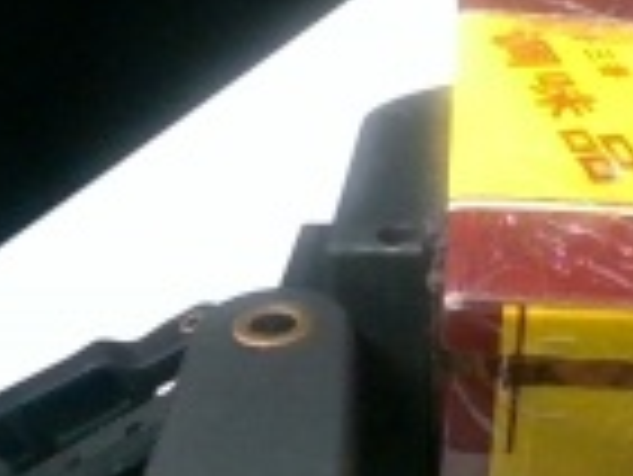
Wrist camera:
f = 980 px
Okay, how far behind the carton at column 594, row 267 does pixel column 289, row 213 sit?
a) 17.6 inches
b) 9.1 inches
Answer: a
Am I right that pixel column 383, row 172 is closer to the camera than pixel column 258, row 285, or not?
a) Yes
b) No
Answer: a
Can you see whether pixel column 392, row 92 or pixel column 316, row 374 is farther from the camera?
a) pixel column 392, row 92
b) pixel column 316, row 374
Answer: a
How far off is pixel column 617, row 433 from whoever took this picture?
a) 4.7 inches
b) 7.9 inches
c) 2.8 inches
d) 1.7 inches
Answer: c
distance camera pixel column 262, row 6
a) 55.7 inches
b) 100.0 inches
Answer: a
